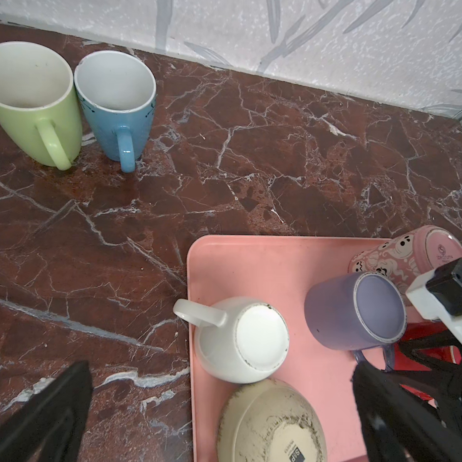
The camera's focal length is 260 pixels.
### To touch the purple mug near <353, 305> and then the green mug near <22, 76>, should the gripper travel to the right or left? Format: JSON
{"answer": "left"}

### If this photo were flipped horizontally, which side would the pink ghost-patterned cup be on, right or left? Format: JSON
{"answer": "left"}

### Would pushing the green mug near <22, 76> toward the gripper mean moving it rightward in the camera's view? Format: JSON
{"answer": "yes"}

### Is less or more of the pink ghost-patterned cup found on the photo's right half than on its left half? Format: JSON
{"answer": "more"}

### Want the blue mug near <114, 81> farther from the image centre? Push it from which side, left or right? Format: JSON
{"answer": "right"}

